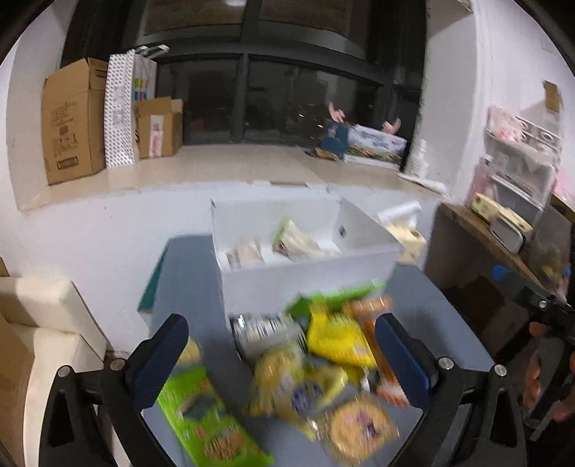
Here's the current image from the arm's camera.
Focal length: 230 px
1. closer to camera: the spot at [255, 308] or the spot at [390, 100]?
spot at [255, 308]
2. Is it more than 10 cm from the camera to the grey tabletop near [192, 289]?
Yep
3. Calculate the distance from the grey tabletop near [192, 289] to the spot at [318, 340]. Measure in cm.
22.9
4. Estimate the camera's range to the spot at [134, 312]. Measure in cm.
57.2
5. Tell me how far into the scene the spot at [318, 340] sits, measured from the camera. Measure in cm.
26.4
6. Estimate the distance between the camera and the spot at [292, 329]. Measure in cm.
25.7
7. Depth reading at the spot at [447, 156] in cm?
68.7
